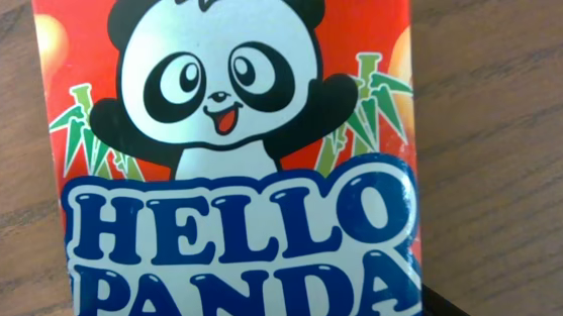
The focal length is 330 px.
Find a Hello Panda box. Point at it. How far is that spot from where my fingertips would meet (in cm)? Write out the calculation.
Where the fingertips would meet: pixel (270, 300), depth ≈ 9.5 cm
Hello Panda box: pixel (229, 102), depth ≈ 5.7 cm
Forward = object depth − fingertip depth = 5.7 − 9.5 = -3.8 cm
Right of the fingertips ≈ -0.7 cm
Down from the fingertips ≈ -4.8 cm
Total distance = √(forward² + right² + down²) = √((-3.8)² + (-0.7)² + (-4.8)²) = 6.2 cm
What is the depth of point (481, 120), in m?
0.095
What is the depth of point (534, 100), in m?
0.094
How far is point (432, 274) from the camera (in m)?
0.097
